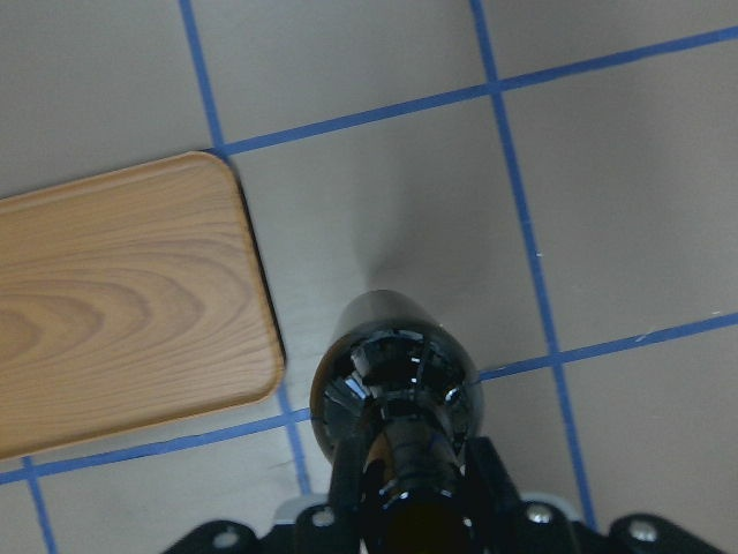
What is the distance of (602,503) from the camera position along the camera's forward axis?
1.563 feet

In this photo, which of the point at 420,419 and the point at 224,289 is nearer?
the point at 420,419

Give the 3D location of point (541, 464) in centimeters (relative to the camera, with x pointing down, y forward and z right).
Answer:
(16.8, 47.5, 14.9)

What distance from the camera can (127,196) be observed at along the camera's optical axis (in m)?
0.463

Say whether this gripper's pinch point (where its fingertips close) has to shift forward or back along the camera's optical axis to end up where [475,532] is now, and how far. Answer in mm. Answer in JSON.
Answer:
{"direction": "back", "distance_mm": 35}

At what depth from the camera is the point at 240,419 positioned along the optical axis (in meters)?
0.476

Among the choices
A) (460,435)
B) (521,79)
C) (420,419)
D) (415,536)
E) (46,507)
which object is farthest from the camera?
(46,507)

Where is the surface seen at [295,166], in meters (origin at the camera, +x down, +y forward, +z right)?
(-0.095, 0.462, -0.068)

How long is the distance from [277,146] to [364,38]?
0.118 metres

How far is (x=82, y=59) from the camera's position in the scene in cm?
46.1

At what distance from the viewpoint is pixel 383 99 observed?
458 millimetres

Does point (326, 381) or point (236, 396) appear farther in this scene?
point (236, 396)

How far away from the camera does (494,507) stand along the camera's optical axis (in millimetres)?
123

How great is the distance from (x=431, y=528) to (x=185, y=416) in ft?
1.324

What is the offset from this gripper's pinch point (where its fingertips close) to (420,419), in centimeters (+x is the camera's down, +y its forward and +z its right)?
(-1.3, 0.8, 0.3)

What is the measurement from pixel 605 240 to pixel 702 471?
22.5 centimetres

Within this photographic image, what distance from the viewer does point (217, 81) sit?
46.0 cm

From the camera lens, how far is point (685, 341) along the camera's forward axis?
466mm

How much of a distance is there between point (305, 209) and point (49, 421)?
300 millimetres

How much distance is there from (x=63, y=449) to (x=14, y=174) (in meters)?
0.249

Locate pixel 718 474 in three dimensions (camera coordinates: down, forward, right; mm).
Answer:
(178, 473, 308)

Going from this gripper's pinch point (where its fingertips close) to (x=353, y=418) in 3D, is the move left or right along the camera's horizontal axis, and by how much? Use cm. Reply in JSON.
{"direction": "left", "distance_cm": 2.0}

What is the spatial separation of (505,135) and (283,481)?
0.363 metres

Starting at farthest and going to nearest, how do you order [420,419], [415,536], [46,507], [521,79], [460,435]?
[46,507], [521,79], [460,435], [420,419], [415,536]

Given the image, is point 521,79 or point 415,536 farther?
point 521,79

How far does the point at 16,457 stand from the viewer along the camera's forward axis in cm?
48.1

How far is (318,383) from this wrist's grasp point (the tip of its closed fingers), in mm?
63
